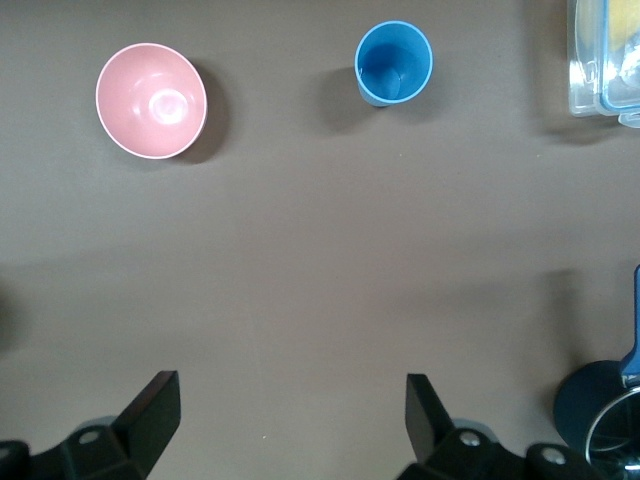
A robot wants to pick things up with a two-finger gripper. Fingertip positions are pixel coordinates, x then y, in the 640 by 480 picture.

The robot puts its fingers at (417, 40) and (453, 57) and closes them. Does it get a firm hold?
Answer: No

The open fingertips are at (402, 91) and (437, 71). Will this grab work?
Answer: No

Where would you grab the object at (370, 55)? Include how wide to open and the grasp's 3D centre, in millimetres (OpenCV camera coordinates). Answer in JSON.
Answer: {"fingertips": [[393, 81], [414, 121]], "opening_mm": 51, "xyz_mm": [94, -162, 445]}

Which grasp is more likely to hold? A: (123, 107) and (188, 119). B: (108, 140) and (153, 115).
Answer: B

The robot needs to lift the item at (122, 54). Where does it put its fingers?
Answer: [[144, 169], [169, 112]]

